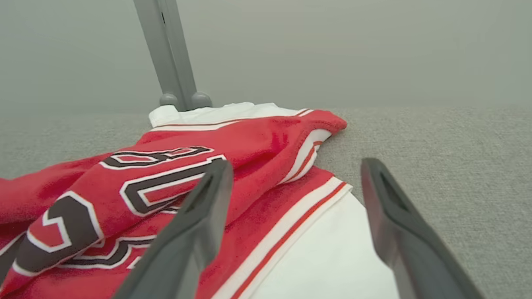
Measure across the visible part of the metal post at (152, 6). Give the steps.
Actual span ≈ 7.5 cm
Endpoints: (136, 11), (176, 1)
Span in the image = sqrt((176 - 136)^2 + (11 - 1)^2) = 41 px
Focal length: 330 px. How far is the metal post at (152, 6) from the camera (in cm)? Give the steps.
Depth = focal length * actual span / span in the image = 330 * 7.5 / 41 = 60.4 cm
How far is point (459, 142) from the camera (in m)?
0.281
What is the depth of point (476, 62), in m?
0.585
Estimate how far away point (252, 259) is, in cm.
18.1
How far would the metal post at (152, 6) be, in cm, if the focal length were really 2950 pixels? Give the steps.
Depth = focal length * actual span / span in the image = 2950 * 7.5 / 41 = 539.6 cm
